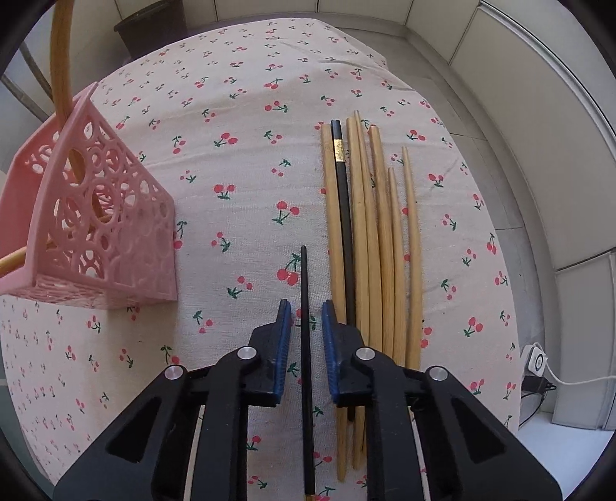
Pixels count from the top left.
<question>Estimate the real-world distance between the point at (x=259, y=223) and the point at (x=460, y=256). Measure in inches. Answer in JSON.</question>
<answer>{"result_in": 5.0}</answer>
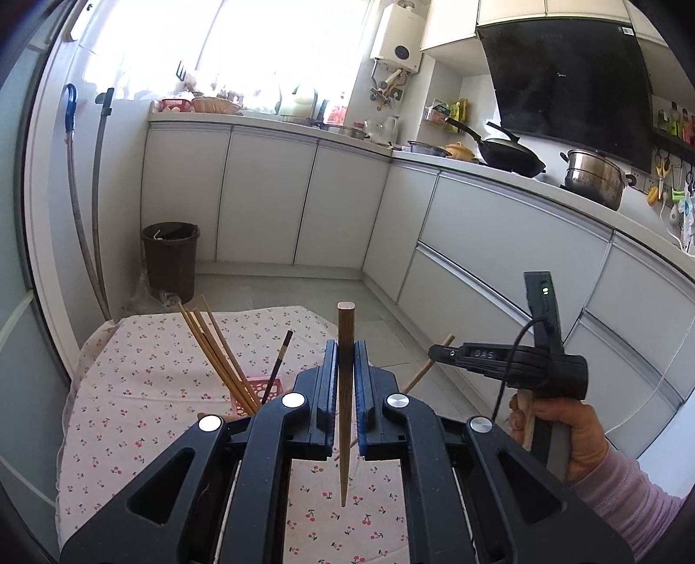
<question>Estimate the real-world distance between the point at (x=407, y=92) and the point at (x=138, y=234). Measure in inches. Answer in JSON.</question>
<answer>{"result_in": 74.1}</answer>
